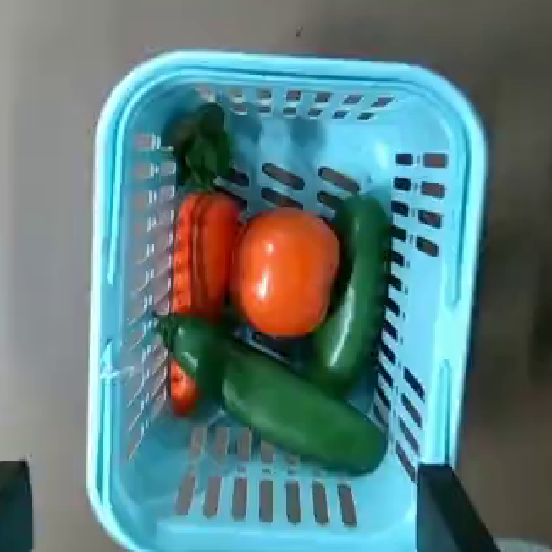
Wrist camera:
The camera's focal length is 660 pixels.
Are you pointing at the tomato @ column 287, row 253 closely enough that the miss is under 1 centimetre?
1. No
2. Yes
1
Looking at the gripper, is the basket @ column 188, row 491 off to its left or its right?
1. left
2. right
1
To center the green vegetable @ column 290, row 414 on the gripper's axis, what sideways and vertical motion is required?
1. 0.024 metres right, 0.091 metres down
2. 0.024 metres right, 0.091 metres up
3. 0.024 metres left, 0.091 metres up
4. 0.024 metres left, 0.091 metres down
1
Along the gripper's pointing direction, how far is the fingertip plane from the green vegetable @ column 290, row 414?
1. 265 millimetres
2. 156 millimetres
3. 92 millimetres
1
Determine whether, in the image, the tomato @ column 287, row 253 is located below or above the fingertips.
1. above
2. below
1
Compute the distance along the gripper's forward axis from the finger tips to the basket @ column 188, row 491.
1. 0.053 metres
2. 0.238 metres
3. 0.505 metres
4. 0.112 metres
2
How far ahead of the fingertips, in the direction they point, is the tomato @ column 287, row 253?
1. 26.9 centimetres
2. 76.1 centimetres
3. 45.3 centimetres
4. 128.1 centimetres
1
